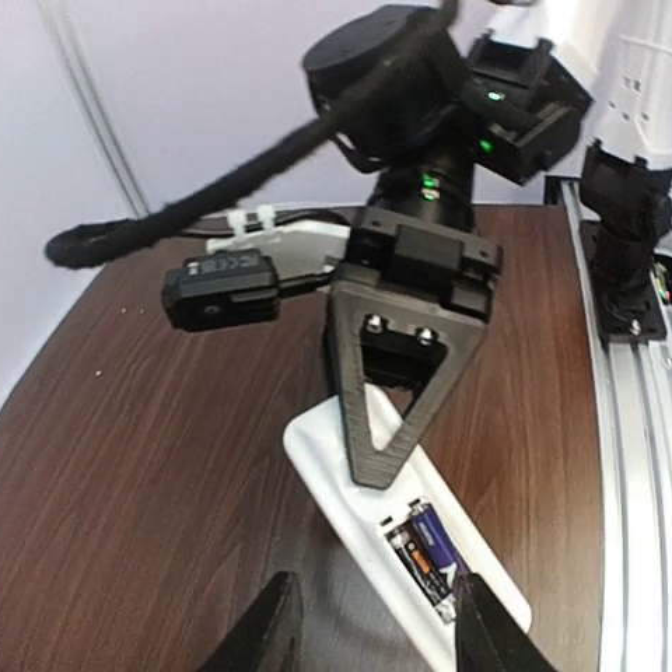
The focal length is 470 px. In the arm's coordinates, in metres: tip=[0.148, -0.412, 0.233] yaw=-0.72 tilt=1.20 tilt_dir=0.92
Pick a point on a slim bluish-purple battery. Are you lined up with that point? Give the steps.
Slim bluish-purple battery: at (427, 525)
Going straight down, the gripper lands at: (421, 649)
Gap right in the picture ≈ 0.007 m
Gap up in the picture ≈ 0.046 m
Picture right, in the arm's axes = (cos(yaw), sin(yaw)) = (cos(-0.72), sin(-0.72)) = (0.752, -0.659)
Picture up, in the arm's axes = (-sin(yaw), cos(yaw)) = (0.659, 0.752)
Move = gap right · picture right + gap up · picture up = 0.007 · (0.752, -0.659) + 0.046 · (0.659, 0.752) = (0.036, 0.030) m
New position = tip + move = (0.148, -0.412) + (0.036, 0.030) = (0.184, -0.382) m
Length of the move = √(0.036² + 0.030²) = 0.047 m
Lined up (within 0.02 m)? 0.047 ≥ 0.02, so no
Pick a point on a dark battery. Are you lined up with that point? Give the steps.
Dark battery: at (403, 539)
Going straight down, the gripper lands at: (421, 649)
Gap right in the picture ≈ -0.003 m
Gap up in the picture ≈ 0.041 m
Picture right, in the arm's axes = (cos(yaw), sin(yaw)) = (cos(-0.72), sin(-0.72)) = (0.752, -0.659)
Picture up, in the arm's axes = (-sin(yaw), cos(yaw)) = (0.659, 0.752)
Move = gap right · picture right + gap up · picture up = -0.003 · (0.752, -0.659) + 0.041 · (0.659, 0.752) = (0.025, 0.033) m
New position = tip + move = (0.148, -0.412) + (0.025, 0.033) = (0.173, -0.379) m
Length of the move = √(0.025² + 0.033²) = 0.041 m
Lined up (within 0.02 m)? 0.041 ≥ 0.02, so no
